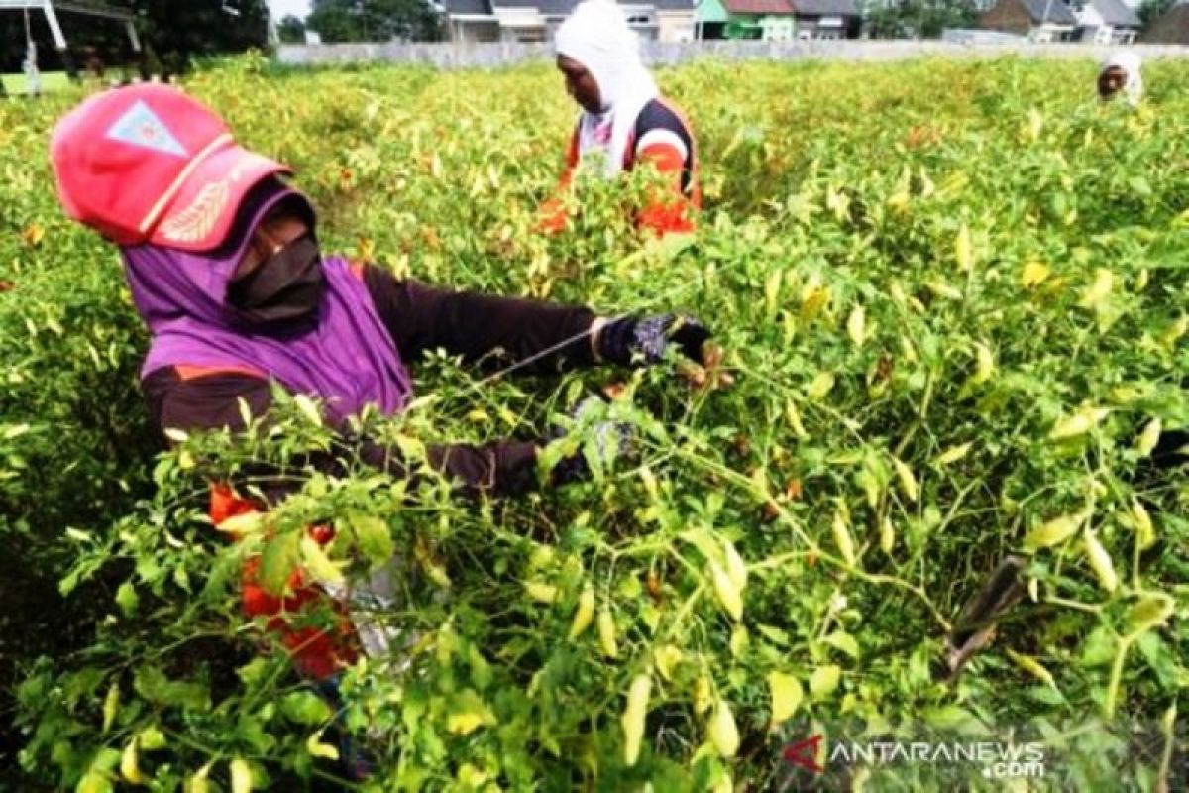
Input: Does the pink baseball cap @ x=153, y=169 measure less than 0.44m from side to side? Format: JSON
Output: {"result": true}
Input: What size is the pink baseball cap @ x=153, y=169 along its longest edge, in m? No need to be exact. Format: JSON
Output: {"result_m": 0.3}
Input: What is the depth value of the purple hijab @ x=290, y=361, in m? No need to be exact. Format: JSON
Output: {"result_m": 1.5}
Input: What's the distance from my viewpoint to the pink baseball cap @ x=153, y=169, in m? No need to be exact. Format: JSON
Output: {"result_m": 1.4}
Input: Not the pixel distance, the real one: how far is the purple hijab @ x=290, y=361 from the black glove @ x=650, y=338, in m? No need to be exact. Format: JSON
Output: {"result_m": 0.5}
